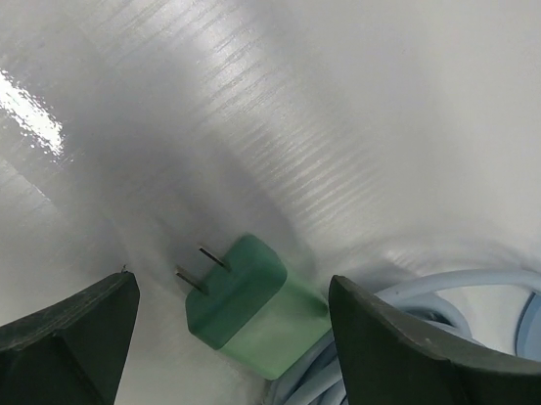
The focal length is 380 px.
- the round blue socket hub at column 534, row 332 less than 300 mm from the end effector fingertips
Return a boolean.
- True
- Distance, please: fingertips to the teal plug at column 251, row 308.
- 16 mm
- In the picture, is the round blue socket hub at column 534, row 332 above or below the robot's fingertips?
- Below
